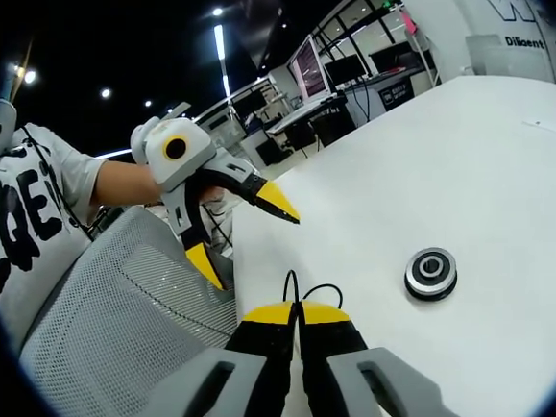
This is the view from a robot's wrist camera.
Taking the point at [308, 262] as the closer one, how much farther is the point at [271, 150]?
132.4 inches

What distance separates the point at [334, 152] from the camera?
18.7 inches

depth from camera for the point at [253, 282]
9.8 inches

